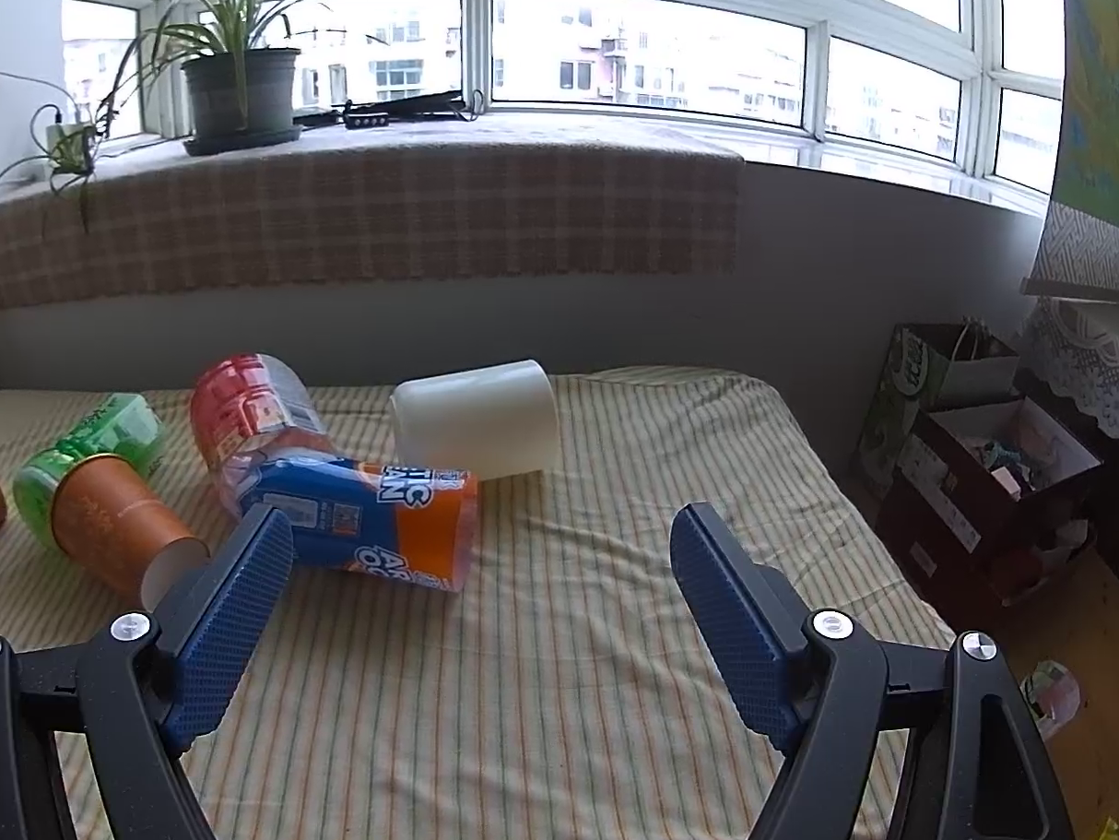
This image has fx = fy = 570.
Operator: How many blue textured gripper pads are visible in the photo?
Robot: Two blue textured gripper pads are visible.
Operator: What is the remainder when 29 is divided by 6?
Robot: The remainder is 5.
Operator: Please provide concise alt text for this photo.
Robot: A robotic gripper faces several colourful containers lying on a striped cloth in a room with windows.
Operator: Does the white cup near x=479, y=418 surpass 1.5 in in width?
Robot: Yes
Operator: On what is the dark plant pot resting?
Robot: The dark plant pot is resting on its saucer on the cloth-covered ledge by the windows.
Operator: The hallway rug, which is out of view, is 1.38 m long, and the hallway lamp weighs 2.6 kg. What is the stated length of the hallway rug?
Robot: The stated length of the hallway rug is 1.38 m.
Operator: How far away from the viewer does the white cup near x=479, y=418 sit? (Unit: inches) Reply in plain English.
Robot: Roughly 13.0 in from the viewpoint.
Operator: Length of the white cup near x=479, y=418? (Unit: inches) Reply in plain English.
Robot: It measures roughly 3.8 in.
